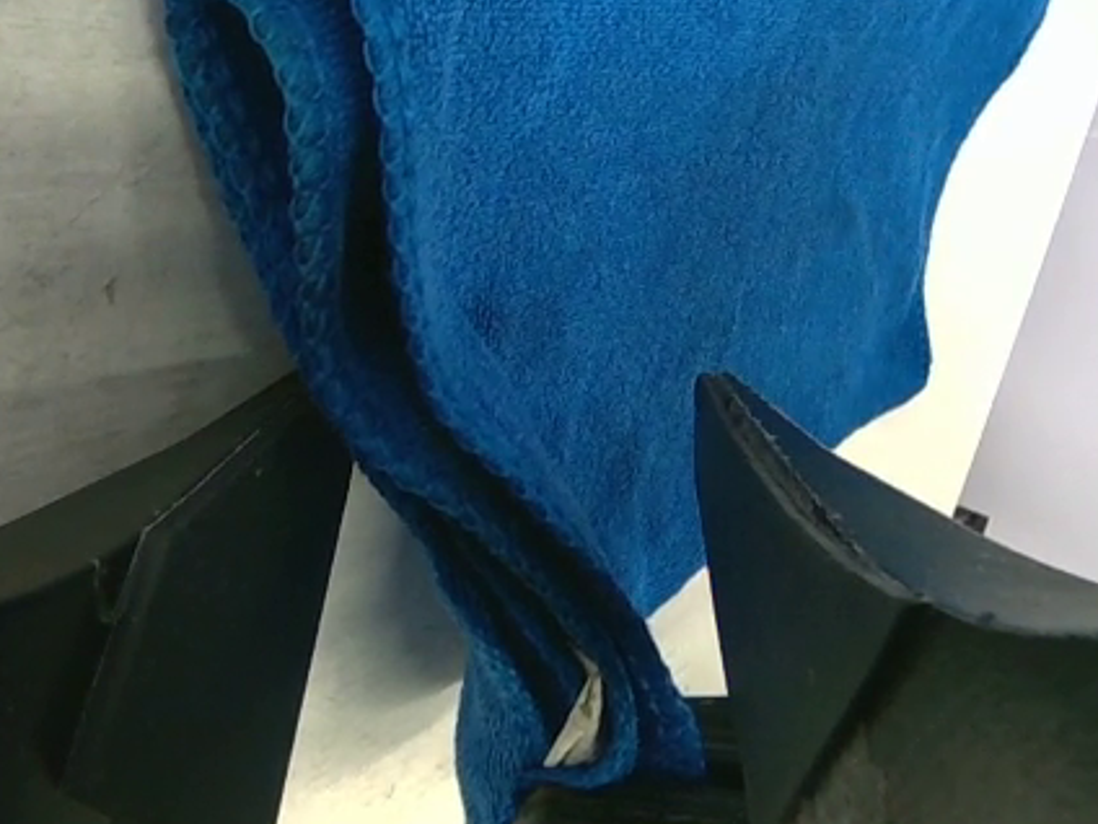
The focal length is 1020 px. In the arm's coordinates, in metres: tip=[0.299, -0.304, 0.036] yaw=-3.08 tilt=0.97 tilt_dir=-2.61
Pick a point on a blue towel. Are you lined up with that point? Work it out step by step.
Blue towel: at (583, 120)
Spot straight below the gripper: (504, 384)
Gap right in the image ≈ 0.023 m
Gap up in the image ≈ 0.034 m
Image right, in the arm's axes = (cos(yaw), sin(yaw)) = (cos(-3.08), sin(-3.08)) = (-0.998, -0.062)
Image up, in the arm's axes = (-sin(yaw), cos(yaw)) = (0.062, -0.998)
Move = gap right × image right + gap up × image up = 0.023 × (-0.998, -0.062) + 0.034 × (0.062, -0.998) = (-0.021, -0.035) m
Goal = tip + move = (0.299, -0.304) + (-0.021, -0.035) = (0.278, -0.339) m
Length of the move = √((-0.021)² + (-0.035)²) = 0.041 m
Lined up (within 0.02 m)? 0.041 ≥ 0.02, so no
